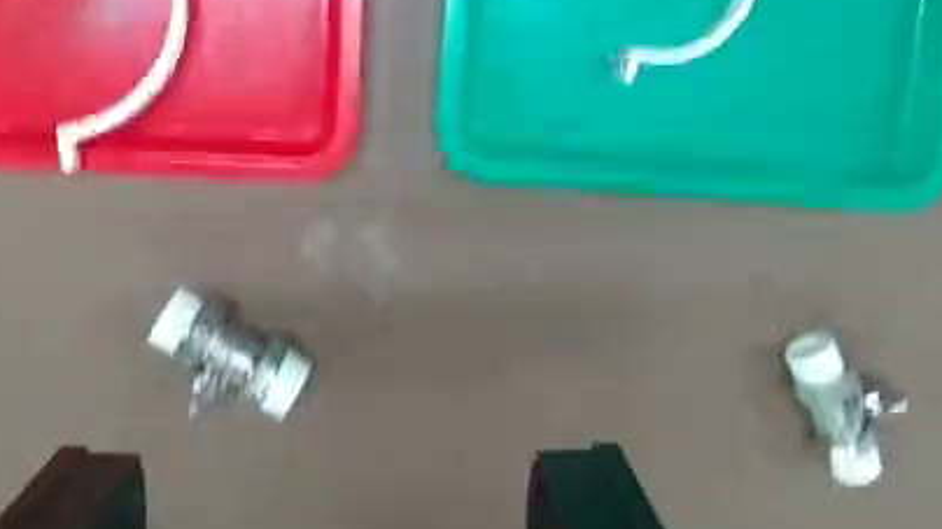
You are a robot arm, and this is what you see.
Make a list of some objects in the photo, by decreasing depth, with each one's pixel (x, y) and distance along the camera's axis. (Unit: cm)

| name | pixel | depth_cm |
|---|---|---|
| metal valve | [227, 360] | 58.1 |
| metal valve | [845, 408] | 57.8 |

